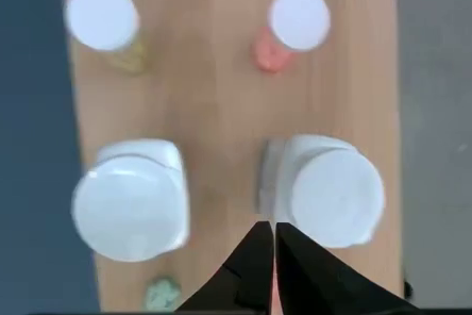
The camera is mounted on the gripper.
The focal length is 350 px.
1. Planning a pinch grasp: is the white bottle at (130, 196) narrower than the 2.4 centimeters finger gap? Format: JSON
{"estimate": false}
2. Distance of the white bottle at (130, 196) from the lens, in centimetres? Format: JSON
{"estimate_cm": 12.2}
